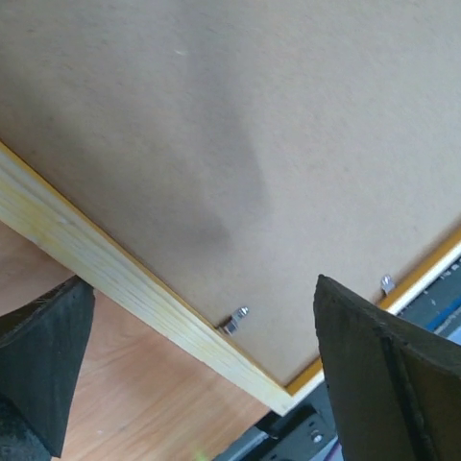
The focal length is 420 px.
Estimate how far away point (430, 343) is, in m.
0.089
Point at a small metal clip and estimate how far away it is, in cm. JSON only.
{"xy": [229, 327], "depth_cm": 21.0}
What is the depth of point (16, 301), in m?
0.147
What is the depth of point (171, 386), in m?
0.224
